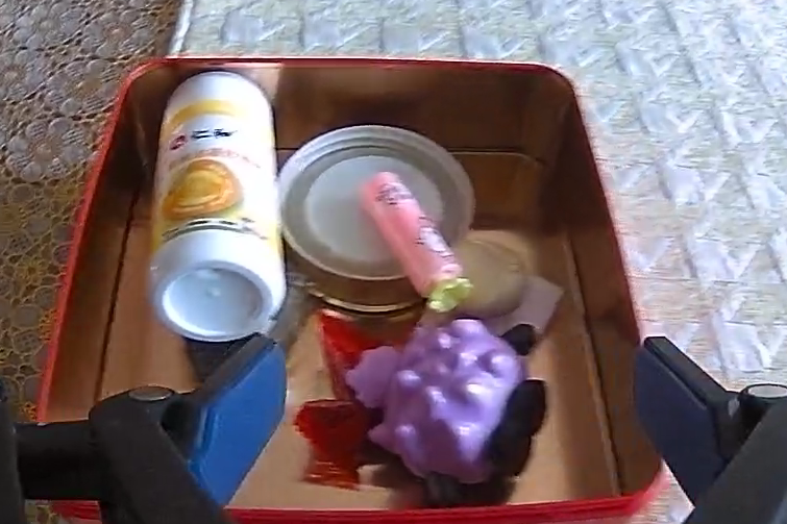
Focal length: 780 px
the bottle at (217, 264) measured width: 4.2 centimetres
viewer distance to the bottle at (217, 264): 22.8 centimetres
